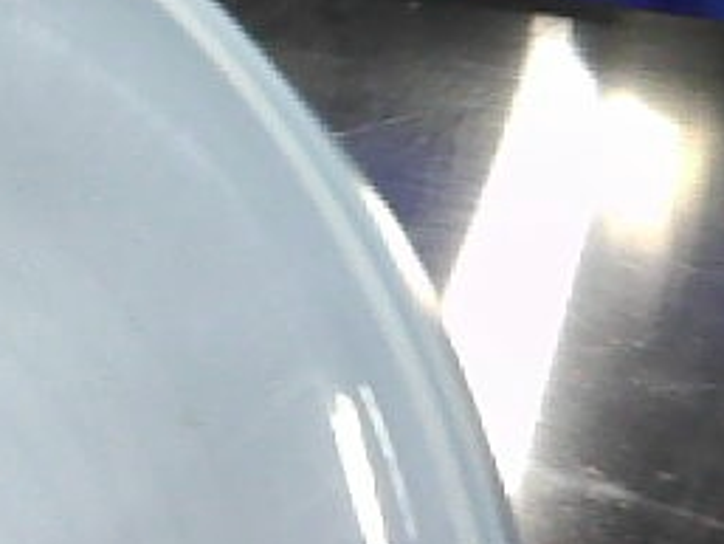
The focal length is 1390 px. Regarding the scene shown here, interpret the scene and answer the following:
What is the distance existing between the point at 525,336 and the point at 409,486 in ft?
1.12

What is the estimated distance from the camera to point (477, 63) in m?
0.61

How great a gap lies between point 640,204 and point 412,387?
41.5 centimetres

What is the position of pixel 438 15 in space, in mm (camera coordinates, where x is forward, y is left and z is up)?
(648, -35, 119)

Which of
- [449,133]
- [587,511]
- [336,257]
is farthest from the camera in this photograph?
[449,133]

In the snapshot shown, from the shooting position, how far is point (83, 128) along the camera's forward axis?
149 millimetres

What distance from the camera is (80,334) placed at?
0.530ft

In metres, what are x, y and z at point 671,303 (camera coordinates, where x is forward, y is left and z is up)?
(0.465, -0.105, -0.010)

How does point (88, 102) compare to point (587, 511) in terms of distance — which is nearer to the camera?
point (88, 102)

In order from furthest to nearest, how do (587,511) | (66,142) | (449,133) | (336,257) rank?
1. (449,133)
2. (587,511)
3. (66,142)
4. (336,257)

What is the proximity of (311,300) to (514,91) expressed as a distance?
465mm

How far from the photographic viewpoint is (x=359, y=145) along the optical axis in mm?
577

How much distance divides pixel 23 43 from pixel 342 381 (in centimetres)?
5.0

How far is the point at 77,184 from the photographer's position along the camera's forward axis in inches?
6.05

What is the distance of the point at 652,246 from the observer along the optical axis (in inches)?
19.35

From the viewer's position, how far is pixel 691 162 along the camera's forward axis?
524 mm

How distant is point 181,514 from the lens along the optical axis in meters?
0.15

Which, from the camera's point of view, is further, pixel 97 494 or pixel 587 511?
pixel 587 511

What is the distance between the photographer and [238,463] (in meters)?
0.15

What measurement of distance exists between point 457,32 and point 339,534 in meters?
0.52

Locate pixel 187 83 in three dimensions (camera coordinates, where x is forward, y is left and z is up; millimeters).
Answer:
(130, 16, 17)
